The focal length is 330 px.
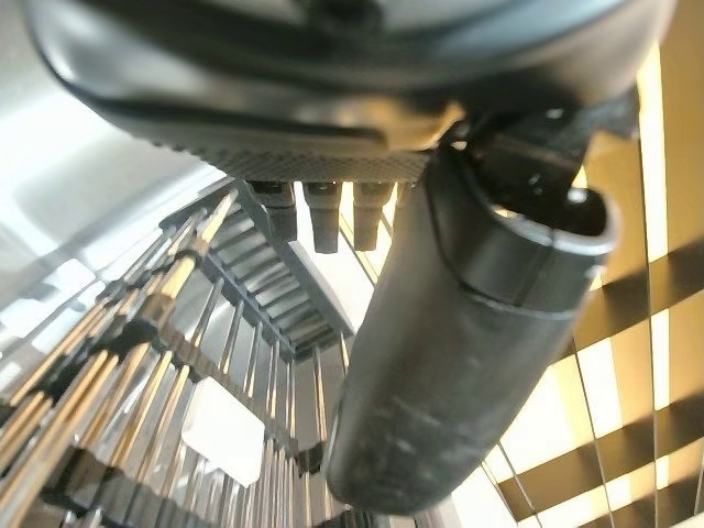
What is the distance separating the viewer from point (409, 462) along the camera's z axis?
2.93 inches

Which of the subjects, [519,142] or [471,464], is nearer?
[519,142]

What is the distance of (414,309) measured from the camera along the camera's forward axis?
0.204ft

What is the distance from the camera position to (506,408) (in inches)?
2.59

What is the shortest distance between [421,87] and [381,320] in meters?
0.043

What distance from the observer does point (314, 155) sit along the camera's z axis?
68mm

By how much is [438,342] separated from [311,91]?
0.045 meters

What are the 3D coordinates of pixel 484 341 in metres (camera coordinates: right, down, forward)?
(0.020, 0.011, 0.057)

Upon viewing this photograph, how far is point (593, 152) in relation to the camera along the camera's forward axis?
0.177ft

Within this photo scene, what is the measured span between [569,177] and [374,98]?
34 mm

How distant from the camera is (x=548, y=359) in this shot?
0.061m

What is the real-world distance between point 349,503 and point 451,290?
0.229 ft

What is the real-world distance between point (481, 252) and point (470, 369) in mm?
22

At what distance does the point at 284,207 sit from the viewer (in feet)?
0.414

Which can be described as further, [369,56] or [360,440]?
[360,440]

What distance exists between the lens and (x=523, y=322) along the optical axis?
54 mm

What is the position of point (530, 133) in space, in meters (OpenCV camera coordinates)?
(0.026, -0.022, 0.052)

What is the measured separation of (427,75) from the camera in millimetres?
45

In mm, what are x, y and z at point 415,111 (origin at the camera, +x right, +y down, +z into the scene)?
(8, -25, 51)

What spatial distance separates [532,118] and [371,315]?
4.7 centimetres
